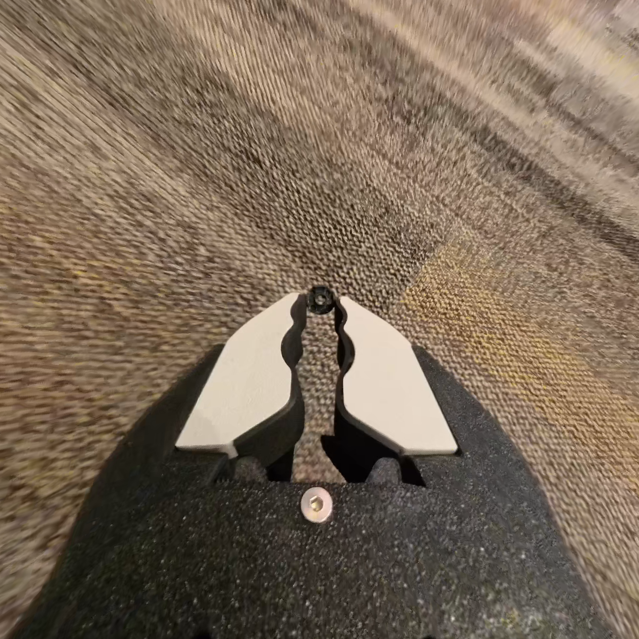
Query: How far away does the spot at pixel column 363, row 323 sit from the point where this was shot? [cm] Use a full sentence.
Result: In camera coordinates, the spot at pixel column 363, row 323 has a depth of 10.5 cm.
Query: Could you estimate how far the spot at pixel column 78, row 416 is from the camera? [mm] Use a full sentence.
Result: The camera sees the spot at pixel column 78, row 416 at a depth of 214 mm.
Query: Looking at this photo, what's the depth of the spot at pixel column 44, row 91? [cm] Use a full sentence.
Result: The spot at pixel column 44, row 91 sits 29.5 cm from the camera.
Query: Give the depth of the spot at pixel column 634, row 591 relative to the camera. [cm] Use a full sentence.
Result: The camera is separated from the spot at pixel column 634, row 591 by 25.2 cm.
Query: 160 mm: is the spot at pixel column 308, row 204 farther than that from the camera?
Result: Yes
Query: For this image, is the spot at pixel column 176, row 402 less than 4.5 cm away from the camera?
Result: No
